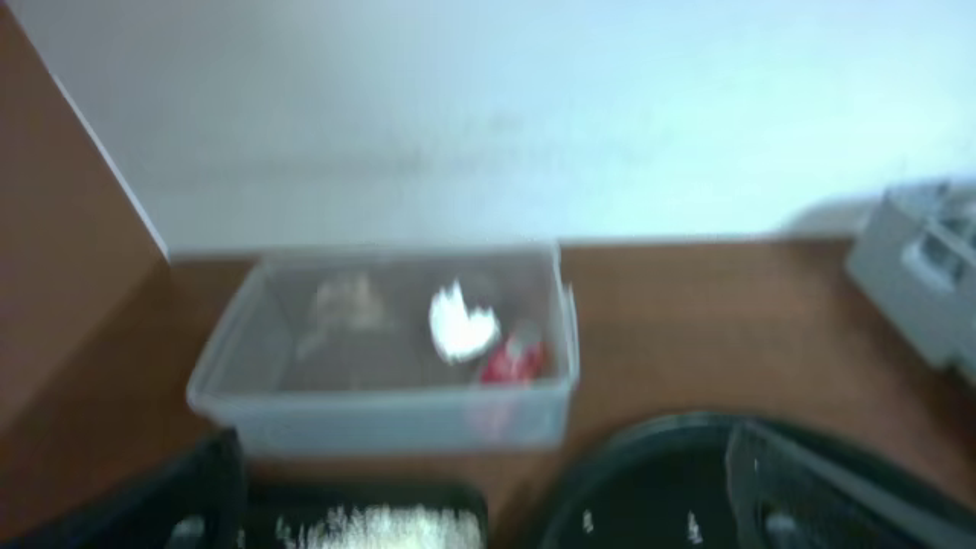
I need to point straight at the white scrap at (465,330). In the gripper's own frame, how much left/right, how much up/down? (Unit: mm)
24 millimeters to the left / 204 millimeters down
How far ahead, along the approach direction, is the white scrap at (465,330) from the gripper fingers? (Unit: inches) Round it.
14 inches
